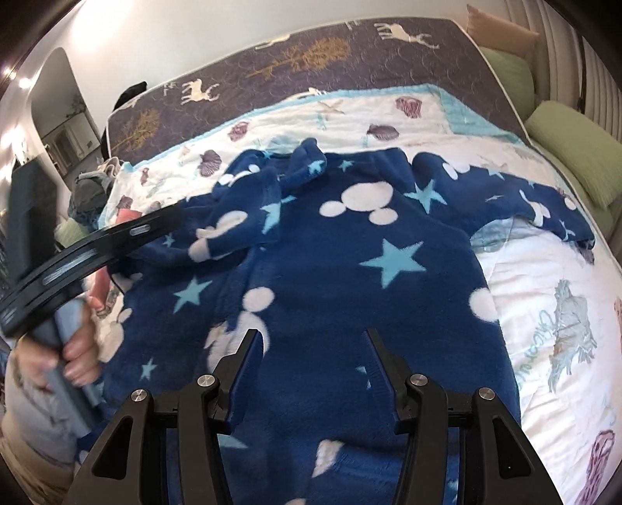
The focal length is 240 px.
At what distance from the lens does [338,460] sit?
107mm

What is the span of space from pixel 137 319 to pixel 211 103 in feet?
3.162

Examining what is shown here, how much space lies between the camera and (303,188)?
0.302 m

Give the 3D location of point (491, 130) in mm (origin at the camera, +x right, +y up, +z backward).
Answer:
(549, 440, -490)

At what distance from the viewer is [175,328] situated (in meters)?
0.203

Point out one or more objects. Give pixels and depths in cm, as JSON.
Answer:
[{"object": "navy star-print fleece garment", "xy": [350, 249], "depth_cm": 21.4}]

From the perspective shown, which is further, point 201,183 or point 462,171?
point 201,183

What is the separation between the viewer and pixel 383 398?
0.252ft

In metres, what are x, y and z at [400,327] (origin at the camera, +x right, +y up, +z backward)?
(0.059, -0.037, -0.153)

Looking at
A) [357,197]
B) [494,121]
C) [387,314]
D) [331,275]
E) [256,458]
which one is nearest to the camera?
[256,458]

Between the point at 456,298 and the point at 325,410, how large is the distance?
118mm

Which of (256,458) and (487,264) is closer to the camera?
(256,458)

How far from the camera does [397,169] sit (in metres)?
0.269

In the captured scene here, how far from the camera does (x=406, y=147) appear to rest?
0.398 meters

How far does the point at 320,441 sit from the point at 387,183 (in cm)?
26.6

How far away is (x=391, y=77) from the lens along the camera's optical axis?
59.2 cm

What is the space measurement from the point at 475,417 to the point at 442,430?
0.018 meters

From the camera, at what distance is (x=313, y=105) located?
615 mm
